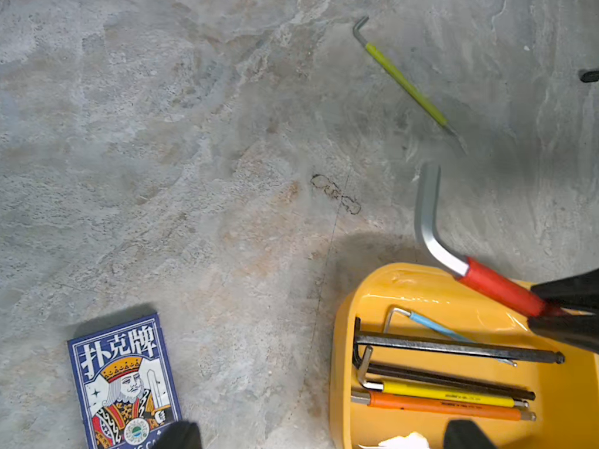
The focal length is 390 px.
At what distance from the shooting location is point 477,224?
423 millimetres

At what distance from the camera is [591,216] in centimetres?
47.2

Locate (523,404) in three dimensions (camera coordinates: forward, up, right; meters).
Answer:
(0.372, -0.163, 0.218)

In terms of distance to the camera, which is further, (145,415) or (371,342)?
(371,342)

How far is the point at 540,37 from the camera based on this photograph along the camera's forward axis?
53.3 cm

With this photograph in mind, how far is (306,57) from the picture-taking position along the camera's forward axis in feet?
1.371

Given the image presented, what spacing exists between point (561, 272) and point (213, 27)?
457mm

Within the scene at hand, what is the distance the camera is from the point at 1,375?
286 mm

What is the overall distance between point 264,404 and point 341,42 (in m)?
0.354

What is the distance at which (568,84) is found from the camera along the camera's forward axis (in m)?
0.524

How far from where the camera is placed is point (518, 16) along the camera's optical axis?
20.92 inches

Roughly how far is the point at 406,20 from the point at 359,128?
6.41 inches

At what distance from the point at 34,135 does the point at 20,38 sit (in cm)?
8.5

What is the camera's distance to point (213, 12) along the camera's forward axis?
40.1cm

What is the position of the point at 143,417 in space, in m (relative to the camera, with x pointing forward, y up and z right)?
(0.283, -0.125, -0.107)

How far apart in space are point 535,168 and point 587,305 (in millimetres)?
300

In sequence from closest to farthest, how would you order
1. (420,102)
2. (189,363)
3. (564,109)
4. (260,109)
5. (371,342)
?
(189,363) → (371,342) → (260,109) → (420,102) → (564,109)

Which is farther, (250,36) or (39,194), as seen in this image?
(250,36)

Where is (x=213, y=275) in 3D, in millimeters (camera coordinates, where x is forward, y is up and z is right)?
(339, -41, -72)

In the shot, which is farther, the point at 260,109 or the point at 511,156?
the point at 511,156

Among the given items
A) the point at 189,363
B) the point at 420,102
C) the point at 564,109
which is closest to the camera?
the point at 189,363

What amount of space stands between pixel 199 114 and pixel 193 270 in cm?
13.7

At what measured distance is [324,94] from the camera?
0.412 metres
